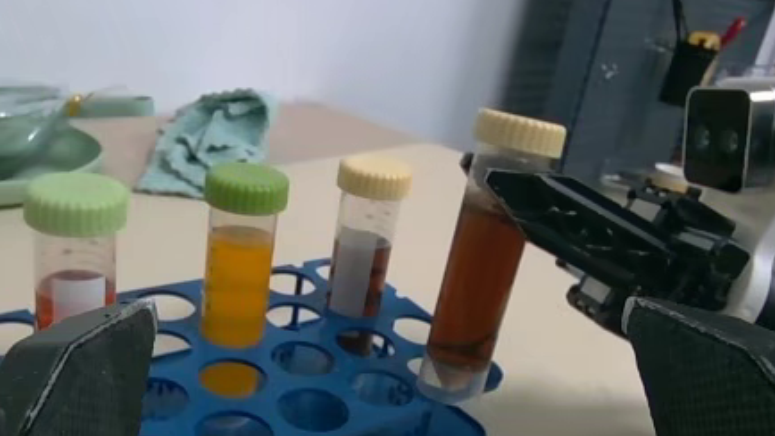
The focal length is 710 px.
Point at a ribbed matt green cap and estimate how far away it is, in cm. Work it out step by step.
Location: (66, 204)
Endpoints: (24, 205), (127, 205)
Size in pixels = 127 − 24 = 103 px
Real size ≈ 3.4 cm
Depth = focal length × real size ÷ size in pixels = 710 × 3.4 ÷ 103 = 23.4 cm
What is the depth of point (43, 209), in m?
0.232
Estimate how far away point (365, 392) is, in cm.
29.8
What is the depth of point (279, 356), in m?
0.312
